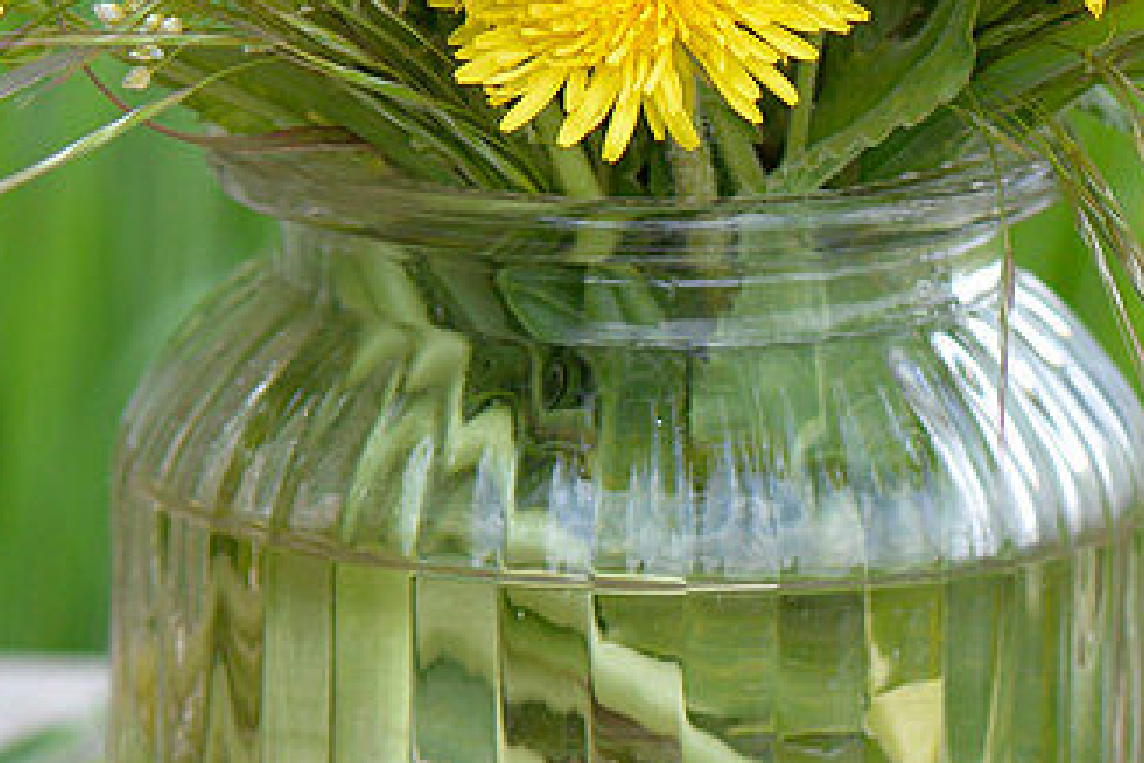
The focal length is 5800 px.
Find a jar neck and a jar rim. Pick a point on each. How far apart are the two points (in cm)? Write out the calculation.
Jar neck: pixel (627, 250), depth ≈ 58.1 cm
Jar rim: pixel (606, 222), depth ≈ 57.8 cm
Gap across the image ≈ 0.4 cm
Depth gap = 58.1 − 57.8 = 0.3 cm
Distance = √(gap across the image² + depth gap²) = √(0.4² + 0.3²) = 0.5 cm
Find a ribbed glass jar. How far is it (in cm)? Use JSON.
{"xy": [641, 677], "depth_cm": 57.7}
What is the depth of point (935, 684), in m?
0.59
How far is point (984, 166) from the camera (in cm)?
59.4
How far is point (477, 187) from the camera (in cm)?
58.2
